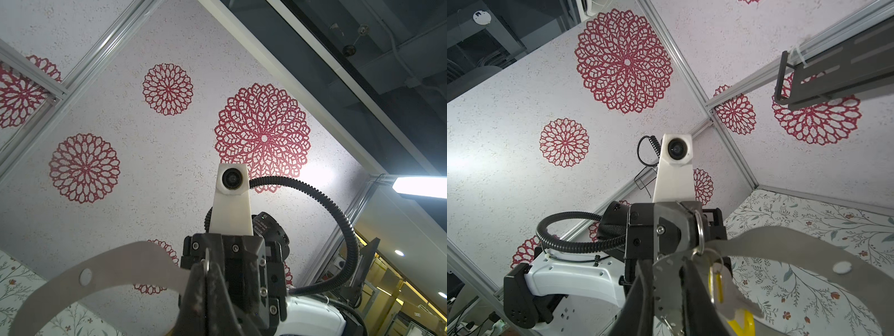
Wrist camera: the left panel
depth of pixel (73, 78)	53.5 centimetres.
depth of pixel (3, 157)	47.6 centimetres.
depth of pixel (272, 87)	73.3 centimetres.
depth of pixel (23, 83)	41.8 centimetres.
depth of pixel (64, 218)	54.7 centimetres.
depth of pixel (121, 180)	59.3 centimetres.
